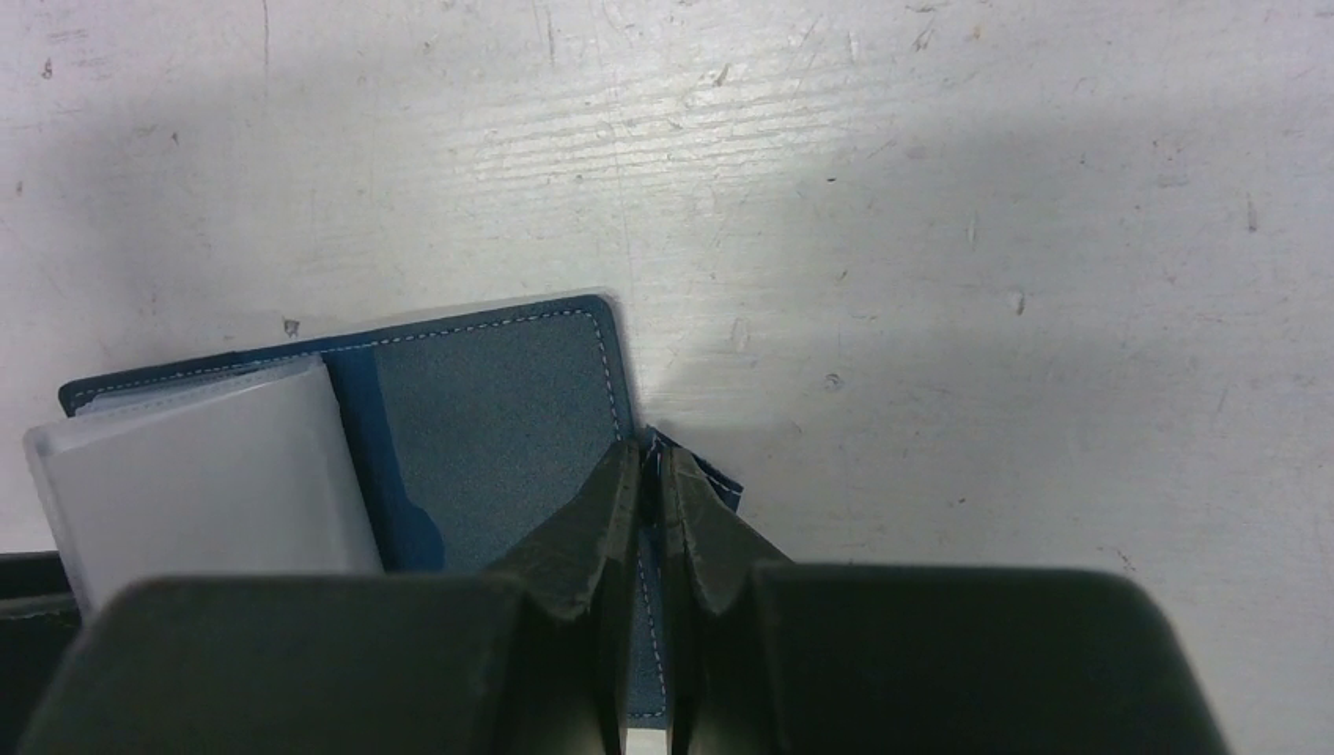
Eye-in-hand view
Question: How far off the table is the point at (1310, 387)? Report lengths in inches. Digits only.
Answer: 0.0

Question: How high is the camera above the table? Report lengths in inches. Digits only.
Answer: 5.6

